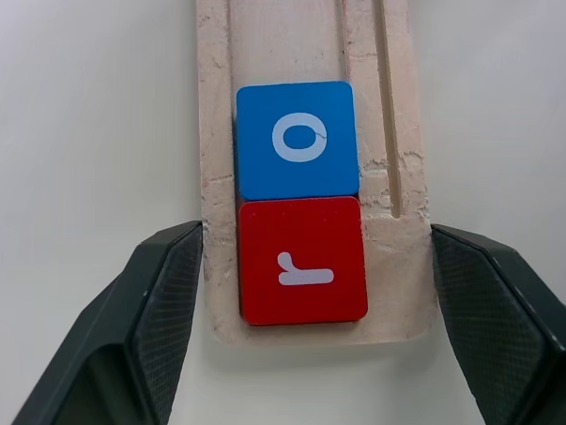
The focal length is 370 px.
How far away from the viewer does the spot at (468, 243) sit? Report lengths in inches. The camera is 3.3in from the spot at (468, 243).
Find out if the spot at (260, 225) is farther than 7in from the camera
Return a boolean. False
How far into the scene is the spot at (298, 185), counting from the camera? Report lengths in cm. The camera is 9.8cm from the spot at (298, 185).
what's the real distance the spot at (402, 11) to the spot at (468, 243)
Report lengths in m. My estimate is 0.071m.
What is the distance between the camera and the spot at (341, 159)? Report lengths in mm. Estimated at 98mm.
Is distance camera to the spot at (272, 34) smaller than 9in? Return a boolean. True
